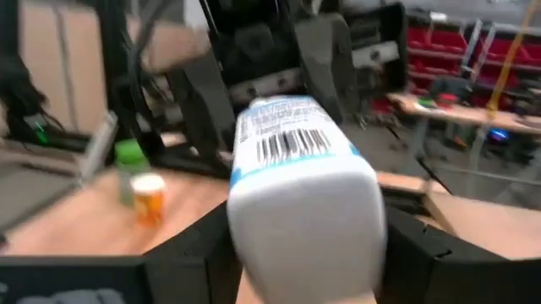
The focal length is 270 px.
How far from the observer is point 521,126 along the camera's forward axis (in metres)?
2.035

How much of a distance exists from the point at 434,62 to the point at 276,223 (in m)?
4.119

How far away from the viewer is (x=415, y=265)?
0.063 metres

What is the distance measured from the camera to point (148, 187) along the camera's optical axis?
396 millimetres

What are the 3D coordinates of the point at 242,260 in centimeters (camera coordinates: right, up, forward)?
(-0.8, -2.8, 7.0)

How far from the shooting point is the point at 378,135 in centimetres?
381.8

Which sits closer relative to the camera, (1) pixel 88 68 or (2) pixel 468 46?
(1) pixel 88 68

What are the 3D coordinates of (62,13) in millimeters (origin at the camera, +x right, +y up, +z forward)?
(-1323, 878, 1705)

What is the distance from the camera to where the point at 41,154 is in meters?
0.575

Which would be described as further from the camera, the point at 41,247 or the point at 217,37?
the point at 41,247

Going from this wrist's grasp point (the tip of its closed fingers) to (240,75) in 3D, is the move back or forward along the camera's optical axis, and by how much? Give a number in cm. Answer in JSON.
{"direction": "forward", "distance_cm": 7.2}

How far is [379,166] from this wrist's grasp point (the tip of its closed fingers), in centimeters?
290.9

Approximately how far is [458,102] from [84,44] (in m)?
3.045

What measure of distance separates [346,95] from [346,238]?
124 millimetres

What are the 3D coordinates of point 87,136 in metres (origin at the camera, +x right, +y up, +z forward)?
(-0.432, 0.039, 0.634)

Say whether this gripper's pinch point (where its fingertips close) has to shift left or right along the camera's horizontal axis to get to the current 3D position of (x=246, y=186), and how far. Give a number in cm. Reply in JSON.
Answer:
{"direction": "left", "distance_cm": 1.7}

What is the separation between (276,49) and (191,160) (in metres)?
0.452

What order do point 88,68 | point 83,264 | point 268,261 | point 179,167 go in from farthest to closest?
point 88,68, point 179,167, point 268,261, point 83,264

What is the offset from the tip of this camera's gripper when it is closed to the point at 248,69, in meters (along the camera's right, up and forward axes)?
(-0.026, 0.074, 0.072)

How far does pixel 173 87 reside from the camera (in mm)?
163

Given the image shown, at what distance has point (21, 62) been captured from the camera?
0.562m

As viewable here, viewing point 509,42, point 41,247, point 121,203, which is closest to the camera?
point 41,247

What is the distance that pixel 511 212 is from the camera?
0.965ft

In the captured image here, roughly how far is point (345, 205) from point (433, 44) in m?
4.100

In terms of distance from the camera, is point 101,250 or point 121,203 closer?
point 101,250

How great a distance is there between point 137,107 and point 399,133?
13.465ft

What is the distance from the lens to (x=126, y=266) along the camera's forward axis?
34 millimetres
